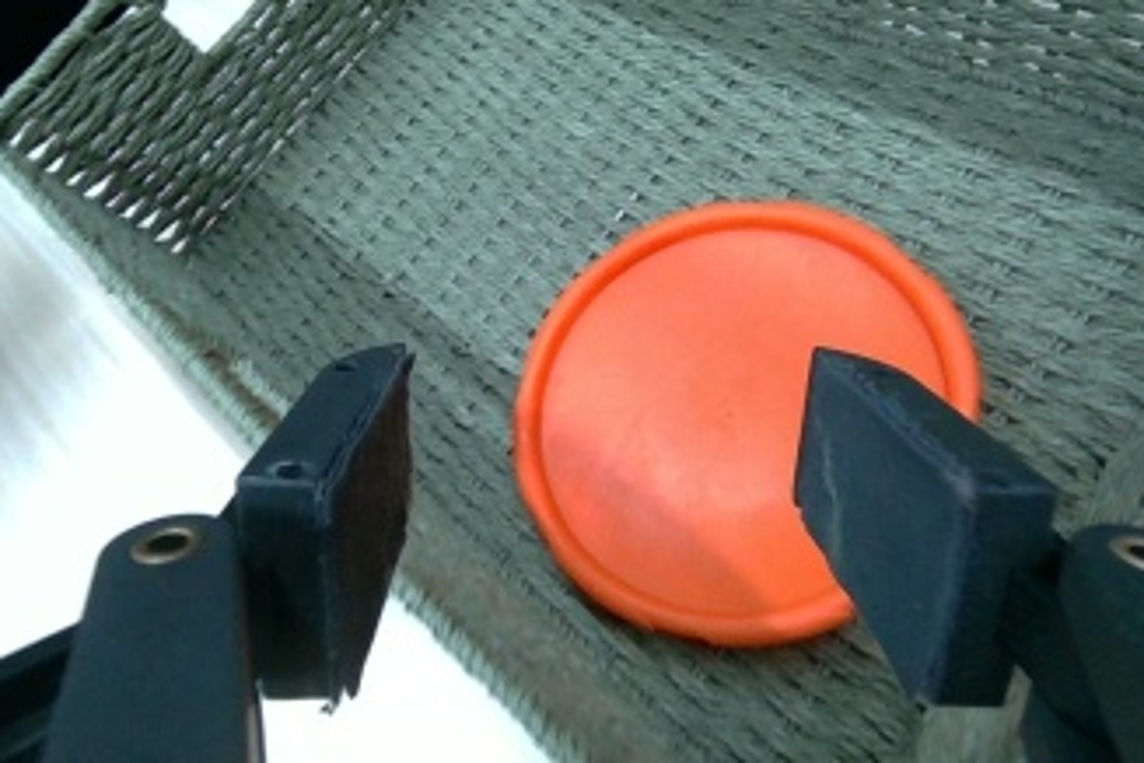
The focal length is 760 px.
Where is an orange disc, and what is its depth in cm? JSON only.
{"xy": [743, 411], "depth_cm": 24.9}
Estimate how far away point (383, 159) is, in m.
0.37
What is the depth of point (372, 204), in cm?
36.6
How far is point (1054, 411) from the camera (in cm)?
23.4
